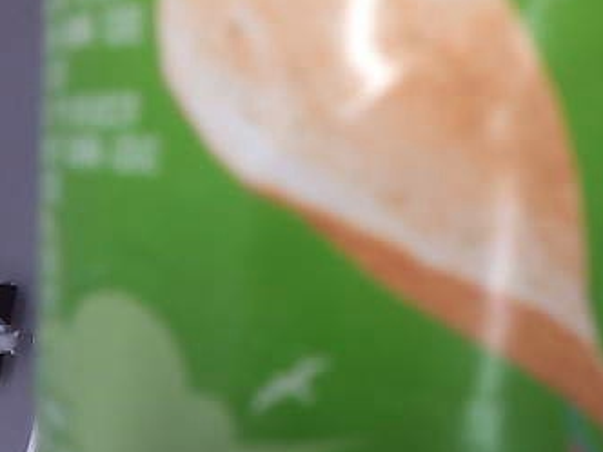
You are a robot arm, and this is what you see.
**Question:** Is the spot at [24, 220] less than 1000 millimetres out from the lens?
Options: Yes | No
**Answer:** Yes

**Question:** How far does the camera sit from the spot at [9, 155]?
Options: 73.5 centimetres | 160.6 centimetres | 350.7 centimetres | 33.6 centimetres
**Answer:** 73.5 centimetres

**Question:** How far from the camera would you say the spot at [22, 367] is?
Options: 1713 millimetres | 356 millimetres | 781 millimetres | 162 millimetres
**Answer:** 781 millimetres

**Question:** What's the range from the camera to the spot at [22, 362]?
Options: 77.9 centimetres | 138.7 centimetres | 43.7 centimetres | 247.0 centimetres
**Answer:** 77.9 centimetres

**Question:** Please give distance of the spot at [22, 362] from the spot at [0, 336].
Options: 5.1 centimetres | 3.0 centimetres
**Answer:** 5.1 centimetres

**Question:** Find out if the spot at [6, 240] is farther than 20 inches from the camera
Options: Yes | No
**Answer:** Yes

